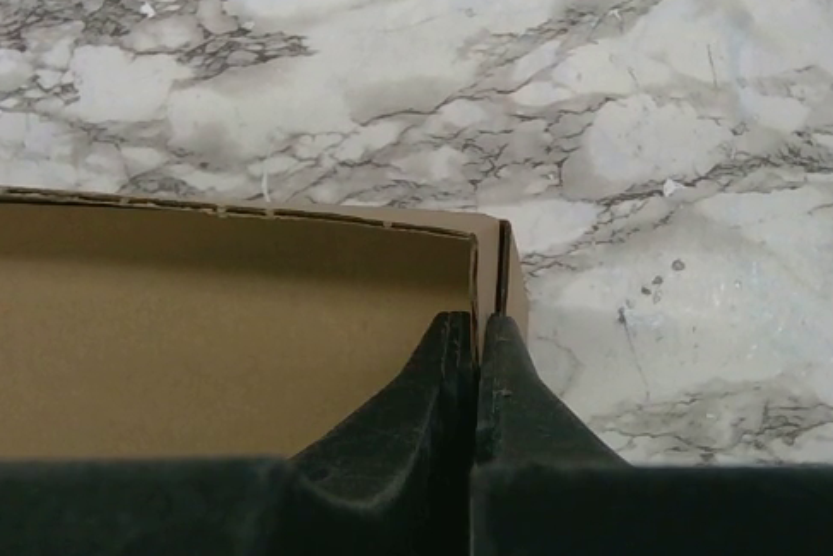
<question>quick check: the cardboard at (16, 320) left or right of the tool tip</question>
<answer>Left, I think.</answer>
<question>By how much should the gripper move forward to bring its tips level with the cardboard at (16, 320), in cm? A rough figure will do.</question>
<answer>The cardboard at (16, 320) is 3 centimeters ahead.</answer>
